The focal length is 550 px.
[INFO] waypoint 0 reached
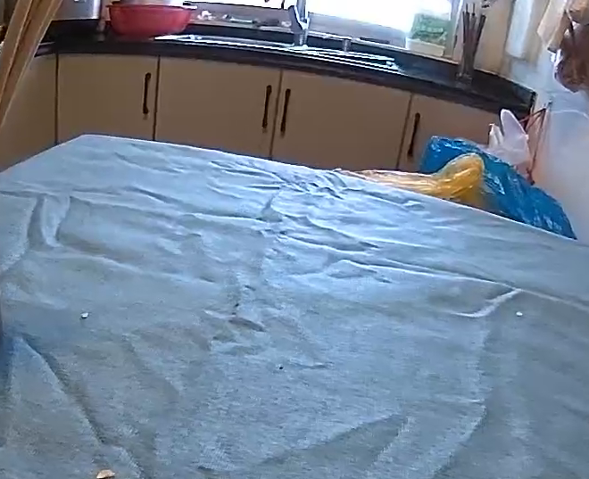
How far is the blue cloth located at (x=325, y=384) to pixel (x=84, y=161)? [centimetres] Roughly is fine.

approximately 42 centimetres

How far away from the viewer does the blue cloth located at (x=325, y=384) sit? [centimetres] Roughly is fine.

approximately 29 centimetres

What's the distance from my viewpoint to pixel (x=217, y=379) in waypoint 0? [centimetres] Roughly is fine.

approximately 28 centimetres

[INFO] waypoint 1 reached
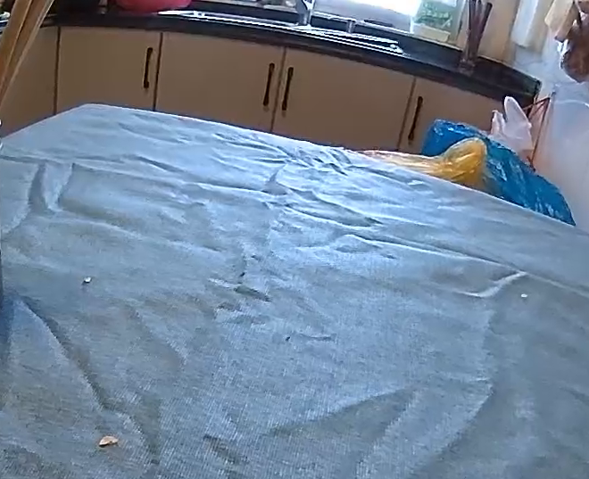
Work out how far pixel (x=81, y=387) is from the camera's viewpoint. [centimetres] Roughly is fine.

approximately 23 centimetres

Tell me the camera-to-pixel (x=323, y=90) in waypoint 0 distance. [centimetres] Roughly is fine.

approximately 152 centimetres

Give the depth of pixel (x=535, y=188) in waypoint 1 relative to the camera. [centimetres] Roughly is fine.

approximately 94 centimetres

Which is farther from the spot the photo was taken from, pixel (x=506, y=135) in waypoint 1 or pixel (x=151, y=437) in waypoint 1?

pixel (x=506, y=135) in waypoint 1

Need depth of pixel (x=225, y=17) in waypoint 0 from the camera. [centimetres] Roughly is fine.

approximately 209 centimetres

